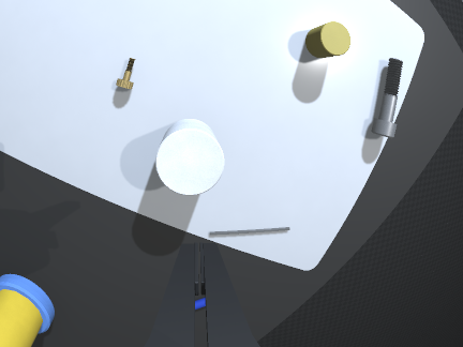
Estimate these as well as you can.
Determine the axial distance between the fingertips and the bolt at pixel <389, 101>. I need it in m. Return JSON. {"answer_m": 0.150}
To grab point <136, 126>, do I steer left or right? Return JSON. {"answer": "left"}
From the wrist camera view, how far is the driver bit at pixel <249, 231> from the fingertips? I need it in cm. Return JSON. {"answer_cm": 18.7}
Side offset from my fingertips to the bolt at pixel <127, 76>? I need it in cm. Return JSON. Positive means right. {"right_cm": -5.9}
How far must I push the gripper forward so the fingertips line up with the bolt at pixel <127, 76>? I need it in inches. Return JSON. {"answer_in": 6.0}
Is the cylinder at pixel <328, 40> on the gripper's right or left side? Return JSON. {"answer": "right"}
